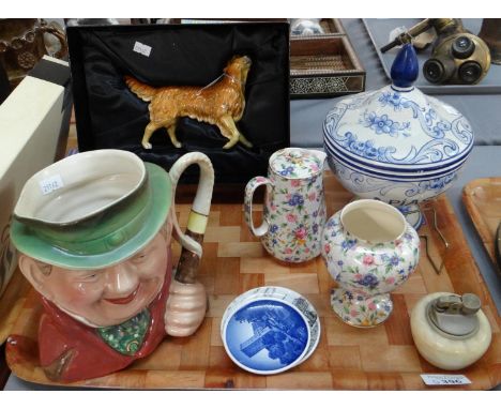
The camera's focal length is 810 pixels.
The camera sees the blue and white lidded bowl seen at (x=396, y=140) at a depth of 86.7 cm.
Between the toby character jug seen at (x=108, y=259) and the golden retriever dog figure, the greater distance from the camera belongs to the golden retriever dog figure.
The chintz floral jug seen at (x=290, y=205) sits 87.8 cm from the camera.
The straight-line distance between the floral pedestal vase seen at (x=368, y=259) and the chintz floral jug seen at (x=290, y=205) is 13.2 cm.
The distance from the camera to the floral pedestal vase is 78.0 cm.
As for the point at (x=223, y=96) and the point at (x=153, y=271), the farther away is the point at (x=223, y=96).
The point at (x=87, y=123) appears at a camera distance of 97.6 cm.
Measured from the camera, the point at (x=131, y=135) is 98.1 cm away.
